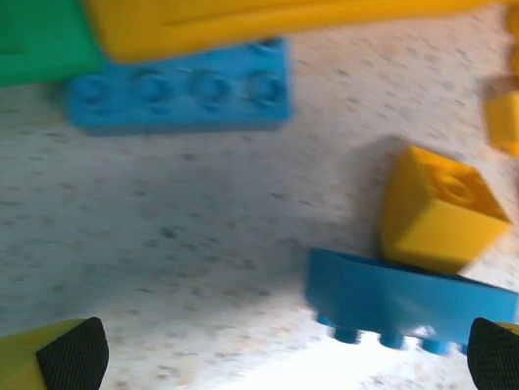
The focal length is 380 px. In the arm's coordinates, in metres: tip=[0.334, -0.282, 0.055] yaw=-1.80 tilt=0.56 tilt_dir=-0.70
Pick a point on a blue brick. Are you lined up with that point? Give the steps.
Blue brick: at (227, 88)
Spot straight below the gripper: (254, 301)
Error right in the picture ≈ -0.013 m
Error up in the picture ≈ 0.067 m
Picture right, in the arm's axes = (cos(yaw), sin(yaw)) = (cos(-1.80), sin(-1.80)) = (-0.227, -0.974)
Picture up, in the arm's axes = (-sin(yaw), cos(yaw)) = (0.974, -0.227)
Move = error right * picture right + error up * picture up = -0.013 * (-0.227, -0.974) + 0.067 * (0.974, -0.227) = (0.068, -0.003) m
Target = tip + move = (0.334, -0.282) + (0.068, -0.003) = (0.402, -0.285) m
Length of the move = sqrt(0.068^2 + (-0.003)^2) = 0.068 m
Lined up (within 0.02 m)? 0.068 >= 0.02, so no
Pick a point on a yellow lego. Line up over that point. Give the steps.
Yellow lego: at (442, 215)
Spot straight below the gripper: (254, 301)
Error right in the picture ≈ 0.055 m
Error up in the picture ≈ 0.030 m
Picture right, in the arm's axes = (cos(yaw), sin(yaw)) = (cos(-1.80), sin(-1.80)) = (-0.227, -0.974)
Picture up, in the arm's axes = (-sin(yaw), cos(yaw)) = (0.974, -0.227)
Move = error right * picture right + error up * picture up = 0.055 * (-0.227, -0.974) + 0.030 * (0.974, -0.227) = (0.017, -0.060) m
Target = tip + move = (0.334, -0.282) + (0.017, -0.060) = (0.351, -0.342) m
Length of the move = sqrt(0.017^2 + (-0.060)^2) = 0.062 m
Already lined up (within 0.02 m)? 0.062 >= 0.02, so no
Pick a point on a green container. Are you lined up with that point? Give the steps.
Green container: at (30, 34)
Spot straight below the gripper: (254, 301)
Error right in the picture ≈ -0.058 m
Error up in the picture ≈ 0.071 m
Picture right, in the arm's axes = (cos(yaw), sin(yaw)) = (cos(-1.80), sin(-1.80)) = (-0.227, -0.974)
Picture up, in the arm's axes = (-sin(yaw), cos(yaw)) = (0.974, -0.227)
Move = error right * picture right + error up * picture up = -0.058 * (-0.227, -0.974) + 0.071 * (0.974, -0.227) = (0.082, 0.040) m
Target = tip + move = (0.334, -0.282) + (0.082, 0.040) = (0.416, -0.242) m
Length of the move = sqrt(0.082^2 + 0.040^2) = 0.091 m
Lined up (within 0.02 m)? 0.091 >= 0.02, so no
